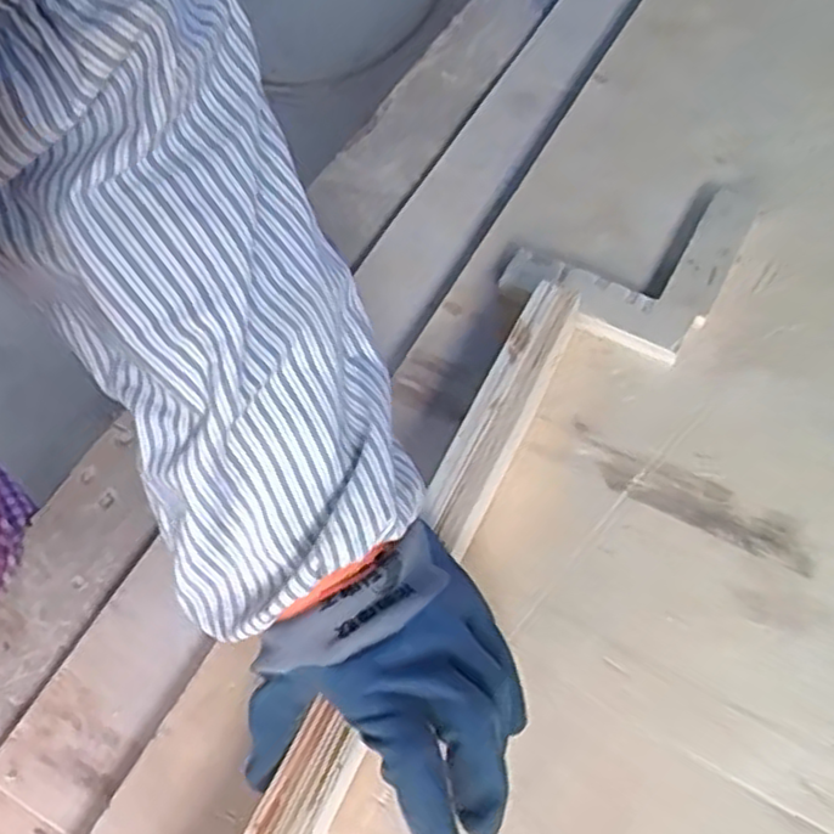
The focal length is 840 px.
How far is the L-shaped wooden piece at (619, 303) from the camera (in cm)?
55.6
